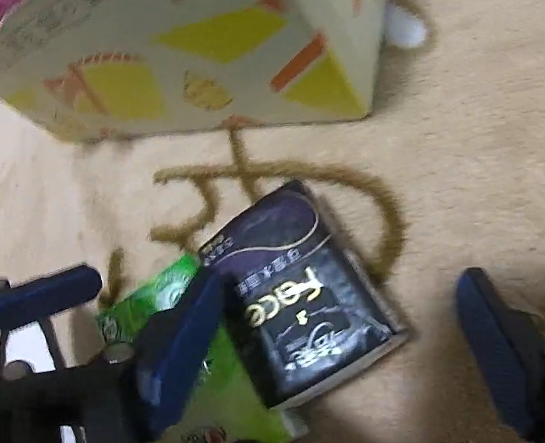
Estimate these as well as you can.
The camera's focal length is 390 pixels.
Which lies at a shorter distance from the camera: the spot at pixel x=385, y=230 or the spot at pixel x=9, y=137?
spot at pixel x=385, y=230

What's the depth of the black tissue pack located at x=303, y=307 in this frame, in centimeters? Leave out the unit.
11.4

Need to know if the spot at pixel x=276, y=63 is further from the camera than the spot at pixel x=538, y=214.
yes

